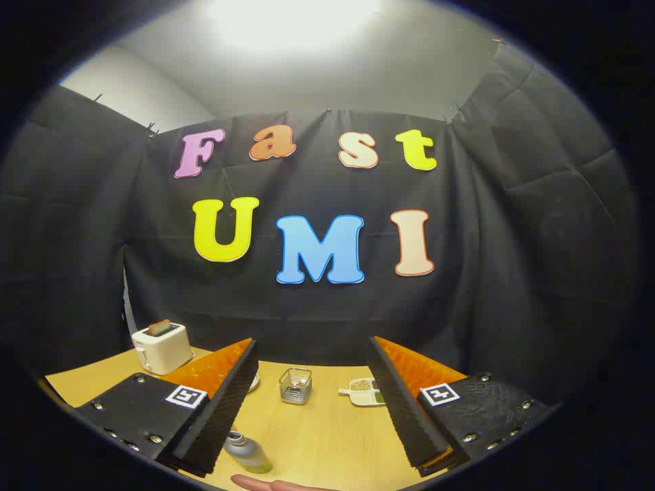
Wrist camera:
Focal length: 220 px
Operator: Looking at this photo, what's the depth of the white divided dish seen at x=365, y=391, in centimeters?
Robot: Along the camera's viewing axis, the white divided dish seen at x=365, y=391 is 51.0 centimeters out.
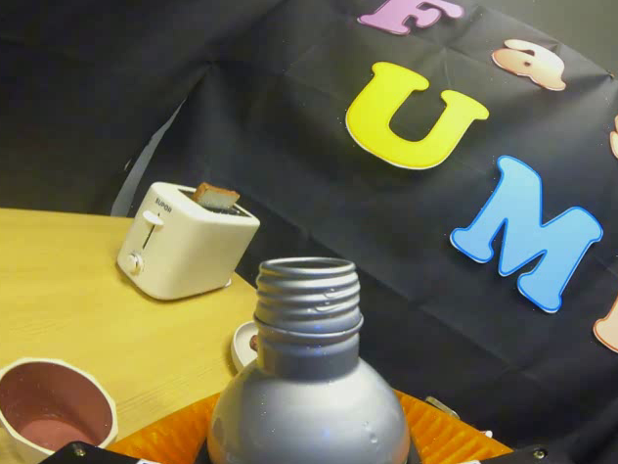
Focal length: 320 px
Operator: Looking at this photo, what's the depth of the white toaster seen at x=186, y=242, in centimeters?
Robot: Along the camera's viewing axis, the white toaster seen at x=186, y=242 is 42.0 centimeters out.
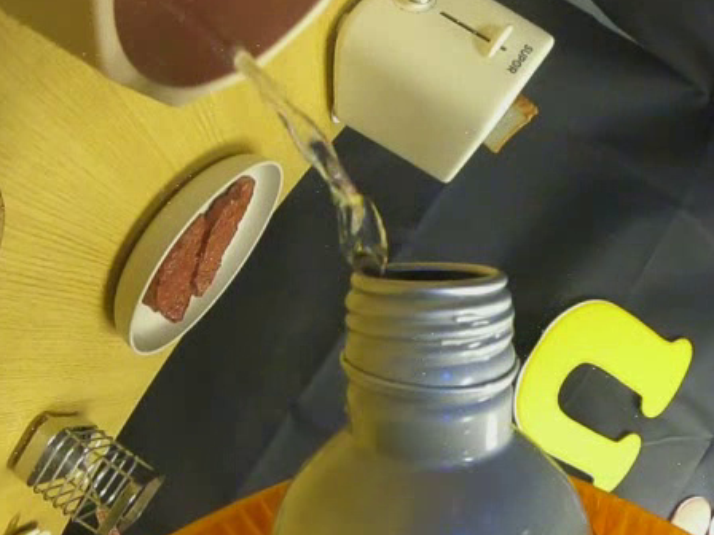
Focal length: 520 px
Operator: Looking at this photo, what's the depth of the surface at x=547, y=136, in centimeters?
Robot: Along the camera's viewing axis, the surface at x=547, y=136 is 77.7 centimeters out.
